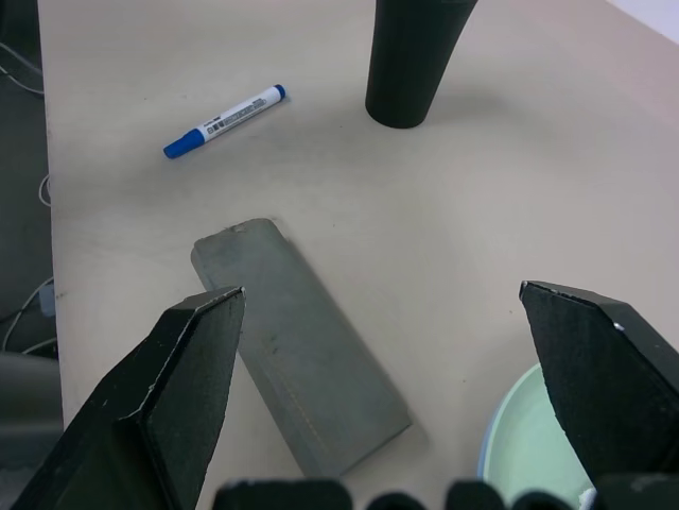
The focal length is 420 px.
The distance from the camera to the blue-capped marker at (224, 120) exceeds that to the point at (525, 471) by 14.6 cm.
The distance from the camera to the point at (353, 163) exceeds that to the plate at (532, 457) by 13.5 cm.
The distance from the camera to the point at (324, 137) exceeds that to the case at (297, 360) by 14.0 cm.
